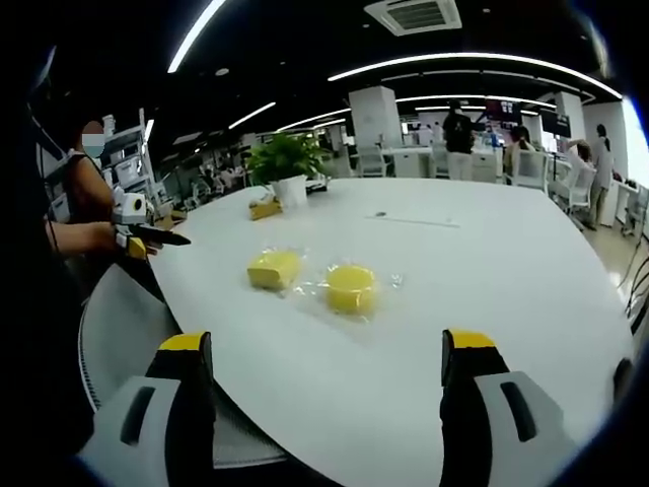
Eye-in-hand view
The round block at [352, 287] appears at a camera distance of 0.303 m.
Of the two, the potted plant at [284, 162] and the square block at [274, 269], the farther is the potted plant.
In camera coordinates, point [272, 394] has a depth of 0.197 m.
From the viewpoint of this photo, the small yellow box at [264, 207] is 0.847 m away.
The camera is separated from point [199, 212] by 1.430 m.
